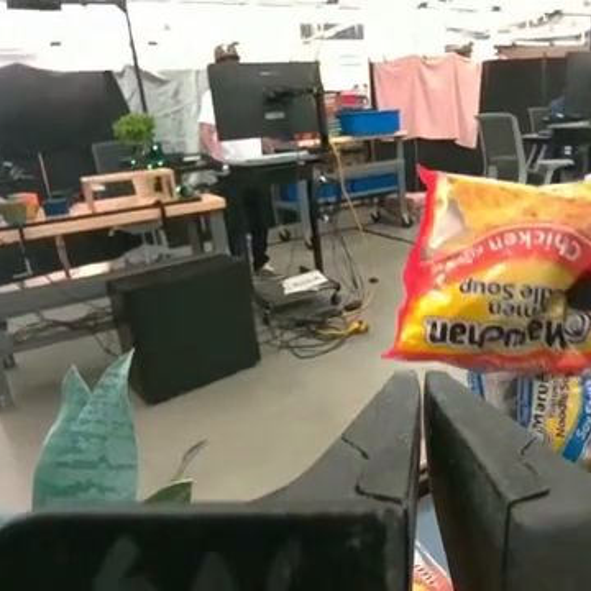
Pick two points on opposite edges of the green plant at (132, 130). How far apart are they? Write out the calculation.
Real size: about 22.4 cm
Opposite edges: (114, 130), (155, 130)
Size in pixels = 155 - 114 = 41 px
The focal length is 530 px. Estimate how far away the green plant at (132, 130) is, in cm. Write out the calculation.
Distance from the camera = focal length * real size / size in pixels = 530 * 22.4 / 41 = 289.6 cm
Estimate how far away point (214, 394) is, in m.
2.605
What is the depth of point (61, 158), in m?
3.139
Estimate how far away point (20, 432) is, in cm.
241.2
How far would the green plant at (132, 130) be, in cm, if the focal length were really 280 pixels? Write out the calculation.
Distance from the camera = focal length * real size / size in pixels = 280 * 22.4 / 41 = 153.0 cm
